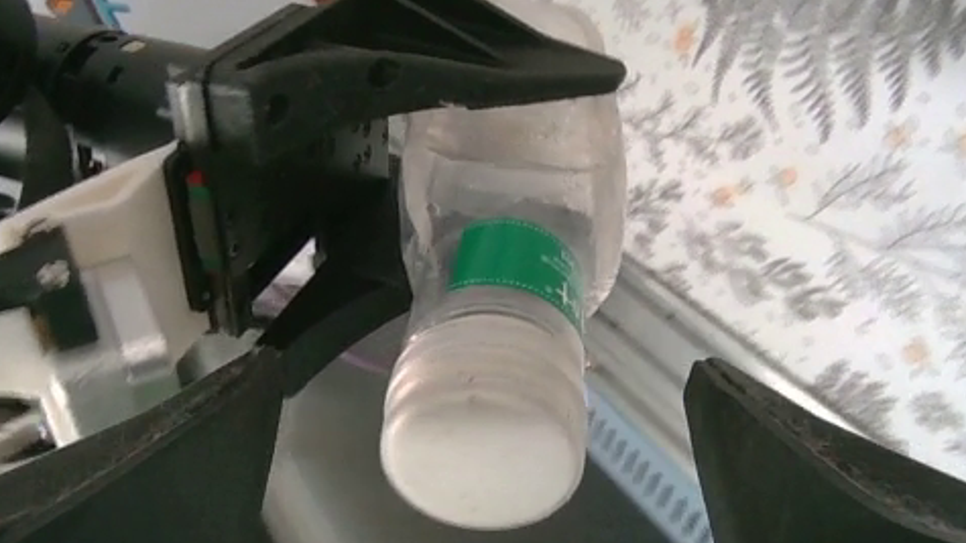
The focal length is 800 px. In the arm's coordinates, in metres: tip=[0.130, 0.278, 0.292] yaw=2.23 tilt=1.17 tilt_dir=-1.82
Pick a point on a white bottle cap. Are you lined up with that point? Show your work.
White bottle cap: pixel (483, 452)
Spot straight below the gripper: (480, 368)
Offset right in the image ≈ 0.003 m
Offset up in the image ≈ -0.015 m
Image right, in the arm's axes = (cos(yaw), sin(yaw)) = (cos(2.23), sin(2.23)) = (-0.612, 0.790)
Image up, in the arm's axes = (-sin(yaw), cos(yaw)) = (-0.790, -0.612)
Move = offset right × image right + offset up × image up = 0.003 × (-0.612, 0.790) + (-0.015) × (-0.790, -0.612) = (0.010, 0.012) m
Target = tip + move = (0.130, 0.278) + (0.010, 0.012) = (0.140, 0.290) m
Length of the move = √(0.010² + 0.012²) = 0.016 m
Lined up (within 0.02 m)? 0.016 < 0.02, so yes
